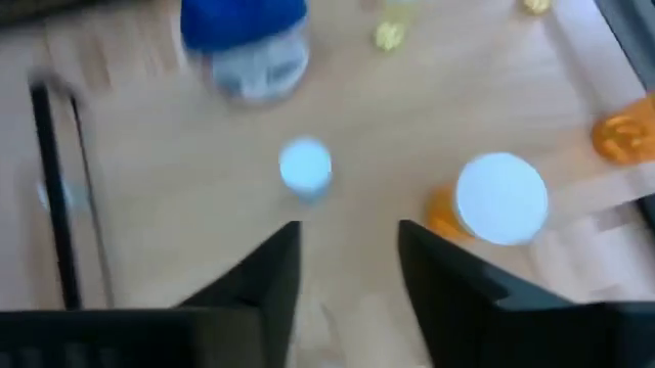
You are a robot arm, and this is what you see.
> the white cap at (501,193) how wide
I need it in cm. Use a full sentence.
A gripper closing on the white cap at (501,193) needs an opening of about 4.4 centimeters.
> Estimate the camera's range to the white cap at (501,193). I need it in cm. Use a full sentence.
From where the picture was taken, the white cap at (501,193) is about 15.8 centimeters away.
